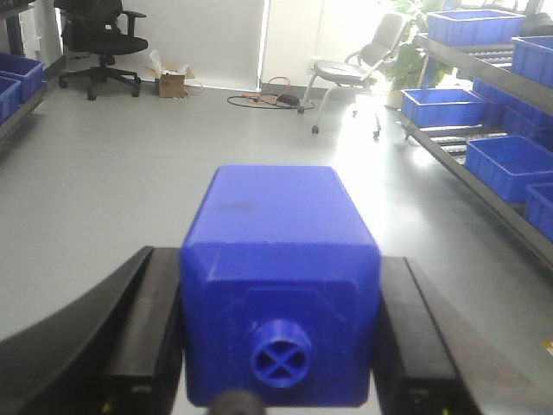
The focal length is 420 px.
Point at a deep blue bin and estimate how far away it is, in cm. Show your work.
Pixel: (281, 255)
Edges: (182, 286), (378, 286)
Apparent size = 378 - 182 = 196 px
Real size ≈ 4.2 cm
Distance from the camera = focal length × real size / apparent size = 420 × 4.2 / 196 = 9.0 cm
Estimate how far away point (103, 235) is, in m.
1.769
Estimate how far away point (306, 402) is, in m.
0.094
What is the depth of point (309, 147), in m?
2.827
